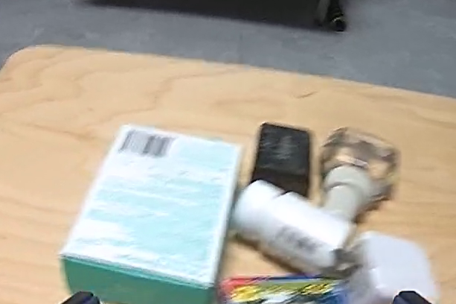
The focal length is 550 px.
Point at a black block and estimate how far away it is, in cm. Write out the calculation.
Location: (284, 153)
Edge pixels: (255, 153), (311, 164)
Size in pixels = √((311 - 255)² + (164 - 153)²) = 57 px
True size ≈ 3.2 cm
Depth = focal length · true size / size in pixels = 550 · 3.2 / 57 = 30.9 cm
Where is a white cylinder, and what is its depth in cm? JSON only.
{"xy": [291, 235], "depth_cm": 25.6}
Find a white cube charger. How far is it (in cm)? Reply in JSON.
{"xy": [396, 276], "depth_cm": 23.9}
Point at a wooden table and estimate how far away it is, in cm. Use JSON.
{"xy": [13, 187], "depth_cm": 28.9}
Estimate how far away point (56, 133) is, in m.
0.334
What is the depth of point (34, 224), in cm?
27.1
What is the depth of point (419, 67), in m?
1.324
